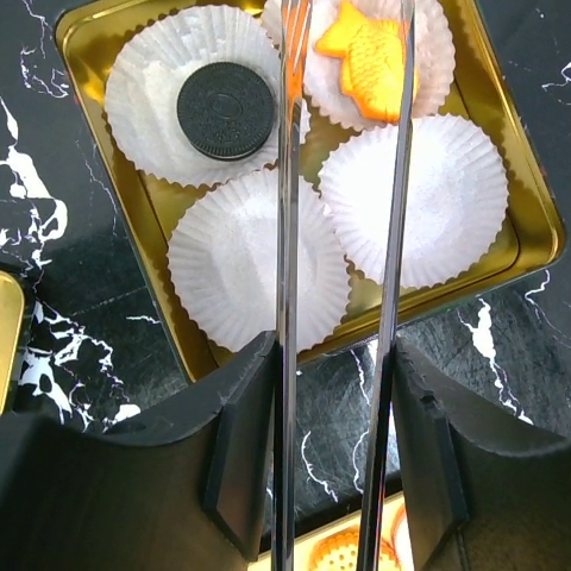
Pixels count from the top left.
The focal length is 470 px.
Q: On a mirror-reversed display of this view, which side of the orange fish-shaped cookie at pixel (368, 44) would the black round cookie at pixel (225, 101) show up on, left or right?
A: Right.
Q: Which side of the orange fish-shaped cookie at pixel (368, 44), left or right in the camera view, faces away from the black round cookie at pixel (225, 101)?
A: Right.
